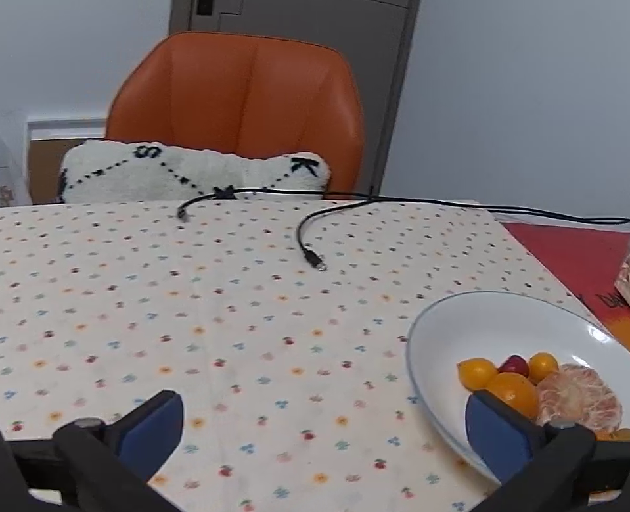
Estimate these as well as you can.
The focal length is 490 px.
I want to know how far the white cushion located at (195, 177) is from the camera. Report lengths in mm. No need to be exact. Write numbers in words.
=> Eight hundred three millimetres
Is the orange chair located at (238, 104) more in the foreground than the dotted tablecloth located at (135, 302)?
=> No
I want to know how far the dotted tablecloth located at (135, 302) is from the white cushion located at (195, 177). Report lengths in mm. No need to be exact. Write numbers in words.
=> Four hundred seventy-four millimetres
